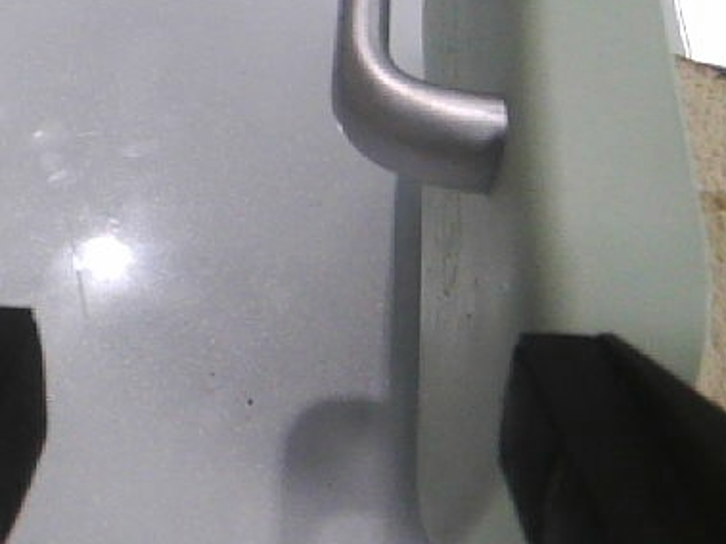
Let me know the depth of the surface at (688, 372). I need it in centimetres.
17.8
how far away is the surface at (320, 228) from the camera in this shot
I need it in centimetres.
44.8
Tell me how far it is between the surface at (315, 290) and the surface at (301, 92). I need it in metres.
0.114
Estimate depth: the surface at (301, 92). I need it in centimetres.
48.3
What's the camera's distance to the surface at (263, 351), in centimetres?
41.2
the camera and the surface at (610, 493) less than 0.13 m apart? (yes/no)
Yes
